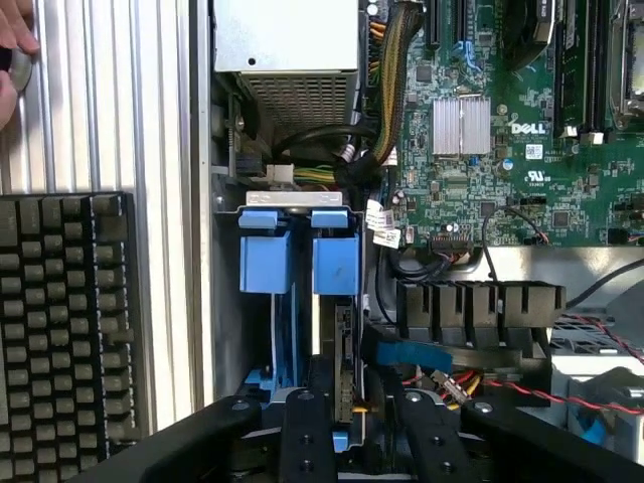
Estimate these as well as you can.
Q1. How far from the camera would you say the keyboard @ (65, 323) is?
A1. 325 millimetres

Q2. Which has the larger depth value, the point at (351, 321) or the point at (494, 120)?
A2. The point at (494, 120)

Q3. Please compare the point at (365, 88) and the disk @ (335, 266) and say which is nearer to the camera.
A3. The disk @ (335, 266)

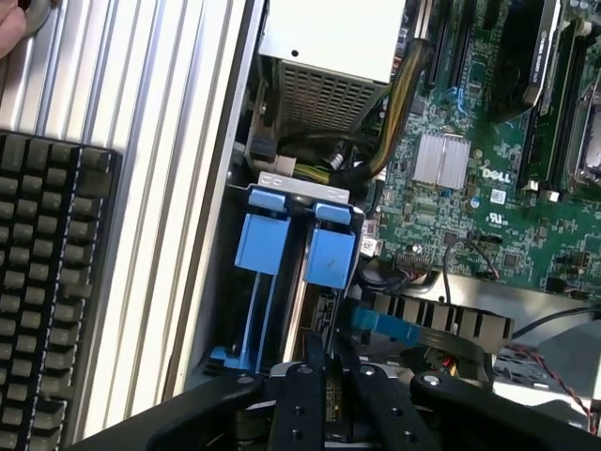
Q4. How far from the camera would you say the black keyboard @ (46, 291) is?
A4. 297 millimetres

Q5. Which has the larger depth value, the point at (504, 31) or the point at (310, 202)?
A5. The point at (504, 31)

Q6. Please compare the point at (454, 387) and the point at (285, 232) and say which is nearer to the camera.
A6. The point at (454, 387)

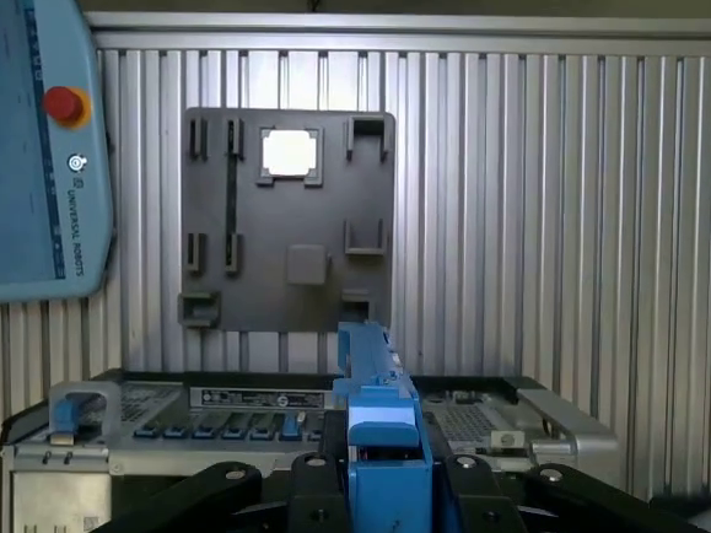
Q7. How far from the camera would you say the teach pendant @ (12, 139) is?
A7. 431 millimetres

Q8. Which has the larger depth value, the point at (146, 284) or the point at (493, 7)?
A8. The point at (493, 7)

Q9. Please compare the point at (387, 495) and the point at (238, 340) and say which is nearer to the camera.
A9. The point at (387, 495)

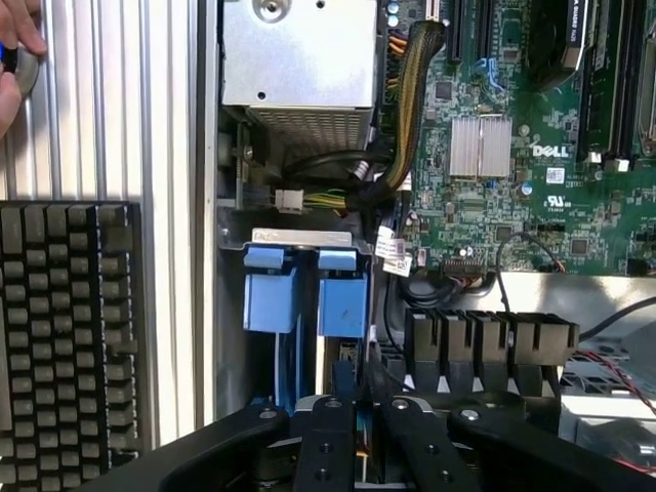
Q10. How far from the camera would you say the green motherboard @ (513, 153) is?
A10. 305 millimetres

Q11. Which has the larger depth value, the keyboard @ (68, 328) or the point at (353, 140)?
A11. The keyboard @ (68, 328)

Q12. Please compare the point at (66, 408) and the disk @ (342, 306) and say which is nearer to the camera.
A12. The disk @ (342, 306)

